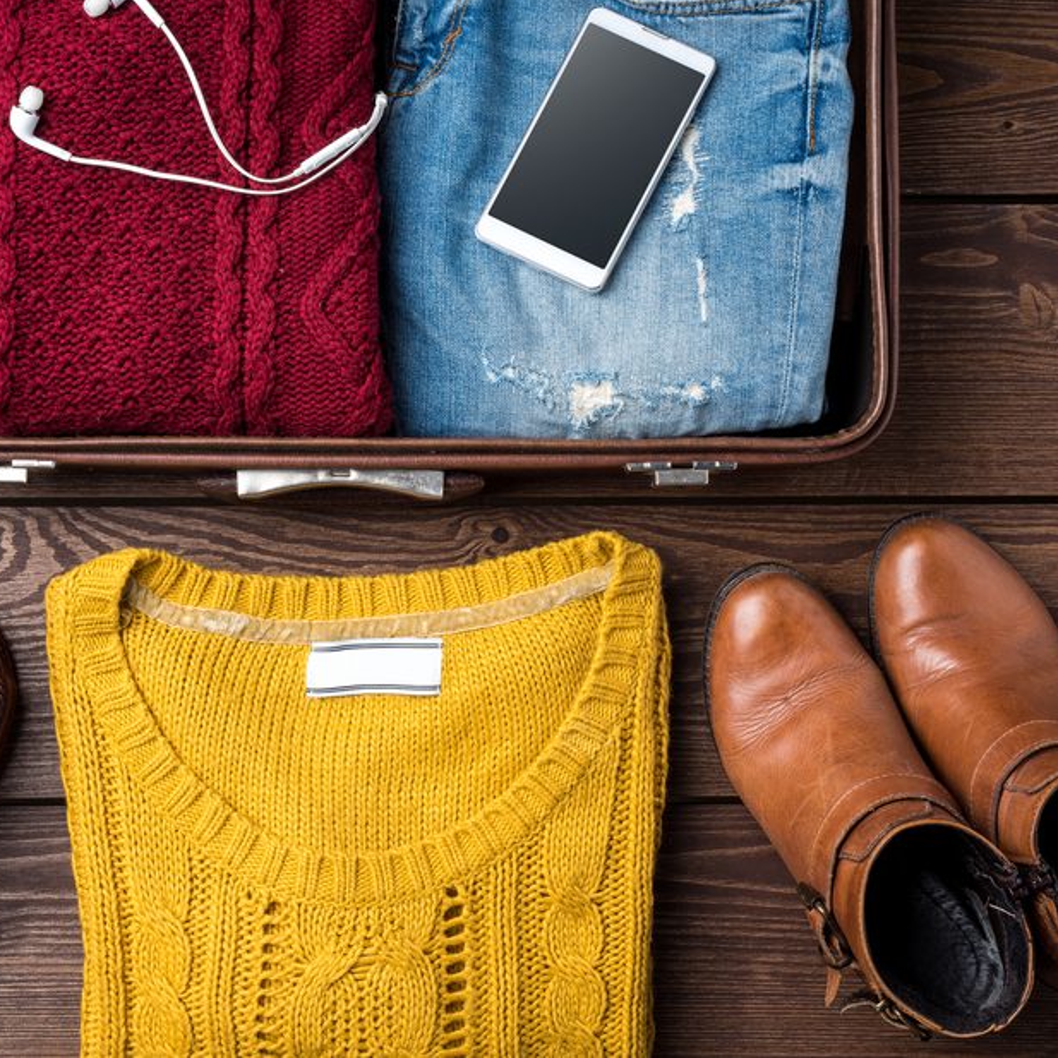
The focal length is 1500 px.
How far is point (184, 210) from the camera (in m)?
0.77
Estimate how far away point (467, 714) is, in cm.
83.0
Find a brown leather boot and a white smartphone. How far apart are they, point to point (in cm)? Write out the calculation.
Brown leather boot: at (1029, 755), depth ≈ 81.1 cm
White smartphone: at (597, 150), depth ≈ 80.0 cm
Difference across the image ≈ 40.2 cm
Depth difference = 81.1 - 80.0 = 1.1 cm
Distance = √(difference across the image² + depth difference²) = √(40.2² + 1.1²) = 40.2 cm
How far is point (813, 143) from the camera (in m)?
0.80
